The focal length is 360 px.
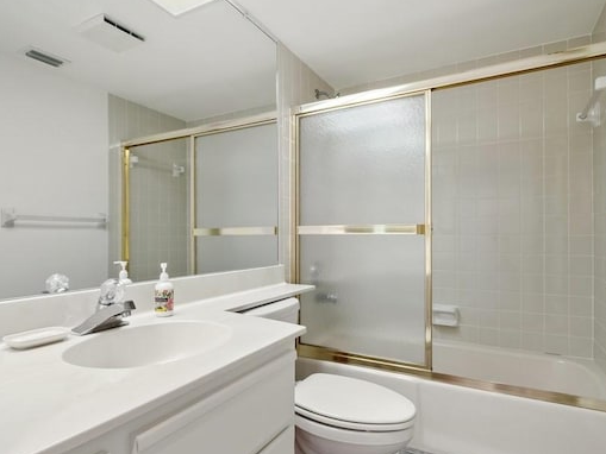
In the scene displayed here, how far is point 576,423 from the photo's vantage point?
4.93ft

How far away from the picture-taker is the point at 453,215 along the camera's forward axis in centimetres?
254

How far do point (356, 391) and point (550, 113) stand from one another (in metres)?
2.05

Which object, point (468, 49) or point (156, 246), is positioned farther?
point (468, 49)

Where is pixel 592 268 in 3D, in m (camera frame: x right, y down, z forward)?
(1.68, 0.24, 2.19)

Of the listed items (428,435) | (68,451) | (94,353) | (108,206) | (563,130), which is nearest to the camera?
(68,451)

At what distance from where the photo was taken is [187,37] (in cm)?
156

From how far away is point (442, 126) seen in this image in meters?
2.57

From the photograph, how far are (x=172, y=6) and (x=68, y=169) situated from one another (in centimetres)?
87

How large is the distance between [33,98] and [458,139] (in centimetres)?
240

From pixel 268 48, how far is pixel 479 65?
4.64ft

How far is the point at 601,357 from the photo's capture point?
200 cm

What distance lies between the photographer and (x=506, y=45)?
2302 millimetres

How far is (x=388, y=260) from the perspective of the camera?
75.6 inches

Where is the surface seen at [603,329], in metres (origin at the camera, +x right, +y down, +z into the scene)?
(1.59, 0.55, 2.00)

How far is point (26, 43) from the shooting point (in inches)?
36.6

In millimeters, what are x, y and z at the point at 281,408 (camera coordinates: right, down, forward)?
(-58, 478, 922)

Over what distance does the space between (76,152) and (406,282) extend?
1.55m

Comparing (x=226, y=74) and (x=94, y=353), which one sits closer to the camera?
(x=94, y=353)

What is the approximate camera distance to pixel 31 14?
0.95m

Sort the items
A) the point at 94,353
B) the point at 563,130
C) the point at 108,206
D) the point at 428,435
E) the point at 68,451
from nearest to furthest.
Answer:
the point at 68,451 < the point at 94,353 < the point at 108,206 < the point at 428,435 < the point at 563,130

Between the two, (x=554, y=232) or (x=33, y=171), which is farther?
(x=554, y=232)

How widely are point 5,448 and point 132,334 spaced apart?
60cm
